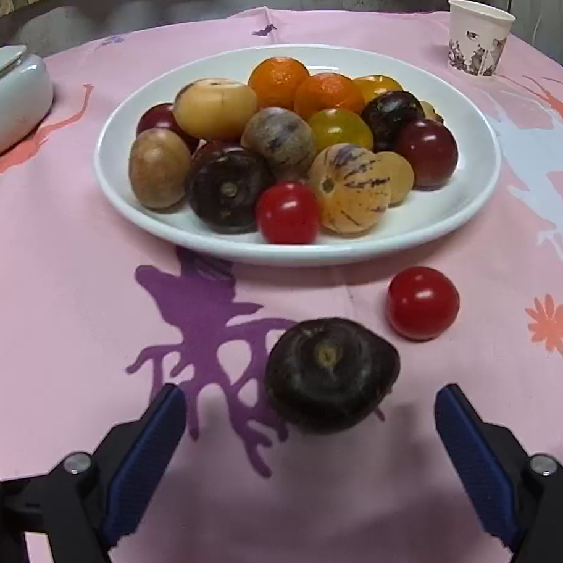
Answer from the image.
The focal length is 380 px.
Quick one: tapping the paper cup to move it farther from the dark purple fruit near (332, 376). right or left side, as seen in the image?
left
In the camera's image, would moving the dark purple fruit near (332, 376) straight to the left head it toward the red tomato near (424, 304)?
no
If they were matching objects, which would take up more pixels in this wrist-camera shot, the dark purple fruit near (332, 376) or the paper cup?
the dark purple fruit
After mirroring the image left-to-right, which would appear higher, the dark purple fruit near (332, 376) or the paper cup?
the paper cup
Would the red tomato near (424, 304) need a longer hook than the paper cup to pull it in to the camera?
no
